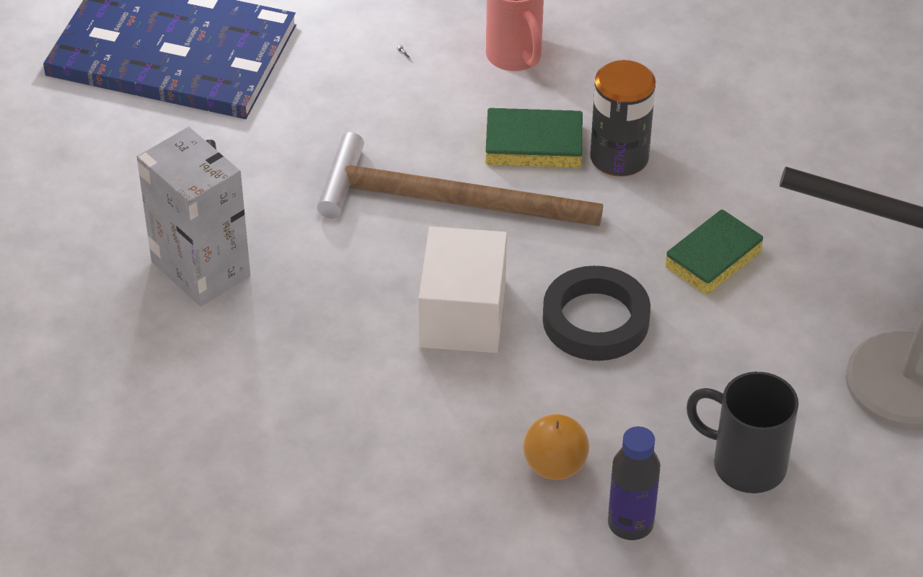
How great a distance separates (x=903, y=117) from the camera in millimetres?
2637

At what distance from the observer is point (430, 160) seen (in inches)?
101.81

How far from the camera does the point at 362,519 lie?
2250 mm

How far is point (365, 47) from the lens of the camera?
2712 mm

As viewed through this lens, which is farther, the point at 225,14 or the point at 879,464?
the point at 225,14

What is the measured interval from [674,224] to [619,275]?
12.0cm

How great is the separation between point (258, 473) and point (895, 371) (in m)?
0.657

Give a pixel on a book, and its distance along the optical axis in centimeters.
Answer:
[174, 50], 267.8 centimeters

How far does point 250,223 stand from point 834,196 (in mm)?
633

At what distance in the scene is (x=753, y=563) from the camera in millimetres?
2217

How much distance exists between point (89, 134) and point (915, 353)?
95.7cm

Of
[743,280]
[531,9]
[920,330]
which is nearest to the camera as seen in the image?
[920,330]

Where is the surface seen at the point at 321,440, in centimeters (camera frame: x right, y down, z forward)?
(-14.1, 15.3, 231.6)

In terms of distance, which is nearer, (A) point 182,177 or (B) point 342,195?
(A) point 182,177

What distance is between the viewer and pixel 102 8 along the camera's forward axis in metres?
2.728

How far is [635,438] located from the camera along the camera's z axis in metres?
2.155

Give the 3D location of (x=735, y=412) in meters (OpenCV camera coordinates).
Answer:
(0.271, 0.123, 2.283)

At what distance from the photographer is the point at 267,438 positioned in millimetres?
2317
